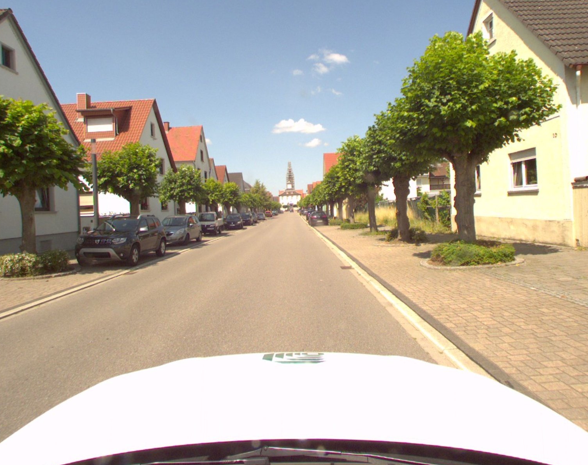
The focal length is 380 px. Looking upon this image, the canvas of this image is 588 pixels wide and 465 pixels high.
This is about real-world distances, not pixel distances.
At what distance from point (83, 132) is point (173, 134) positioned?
18.4 metres

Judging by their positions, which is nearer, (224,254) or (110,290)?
(110,290)

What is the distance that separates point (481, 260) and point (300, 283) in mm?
4138

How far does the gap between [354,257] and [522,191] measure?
592cm

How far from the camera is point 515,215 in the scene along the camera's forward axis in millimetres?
12840

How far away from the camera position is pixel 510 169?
1301 cm

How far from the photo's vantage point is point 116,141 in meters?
25.6

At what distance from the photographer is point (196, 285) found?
829cm

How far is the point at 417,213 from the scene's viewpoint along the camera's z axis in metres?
24.5

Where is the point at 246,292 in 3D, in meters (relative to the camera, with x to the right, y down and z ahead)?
(-0.92, 1.11, 7.28)

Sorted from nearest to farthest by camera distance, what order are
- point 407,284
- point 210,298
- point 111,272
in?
1. point 210,298
2. point 407,284
3. point 111,272

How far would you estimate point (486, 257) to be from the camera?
8.59m

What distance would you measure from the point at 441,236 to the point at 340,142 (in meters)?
6.71

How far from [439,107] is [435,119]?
259mm

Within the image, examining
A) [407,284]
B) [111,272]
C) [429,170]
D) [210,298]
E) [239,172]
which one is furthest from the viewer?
[239,172]

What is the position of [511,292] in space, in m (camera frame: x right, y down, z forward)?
(3.49, 0.94, 6.20)

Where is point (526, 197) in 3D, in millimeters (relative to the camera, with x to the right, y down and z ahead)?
(7428, -1119, 12161)

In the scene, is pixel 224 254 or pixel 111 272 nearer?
pixel 111 272

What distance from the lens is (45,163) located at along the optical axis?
9.95 m

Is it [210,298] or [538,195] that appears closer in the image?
[210,298]

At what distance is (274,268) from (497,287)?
18.0 ft

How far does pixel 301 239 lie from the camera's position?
20.5 meters

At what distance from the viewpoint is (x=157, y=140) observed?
2978 cm
